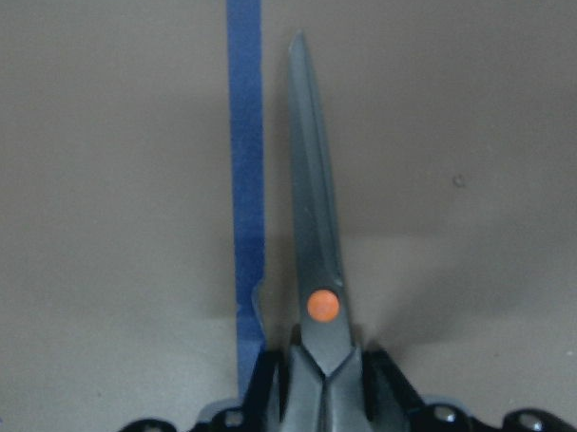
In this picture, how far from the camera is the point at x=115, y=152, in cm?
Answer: about 13.8 centimeters
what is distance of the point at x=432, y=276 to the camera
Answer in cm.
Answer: about 14.3 centimeters
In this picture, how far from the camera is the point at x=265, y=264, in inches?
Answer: about 5.7 inches
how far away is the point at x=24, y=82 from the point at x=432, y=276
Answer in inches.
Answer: about 5.6 inches
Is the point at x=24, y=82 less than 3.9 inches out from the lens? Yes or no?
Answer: no
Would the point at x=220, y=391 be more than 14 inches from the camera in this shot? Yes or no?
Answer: no
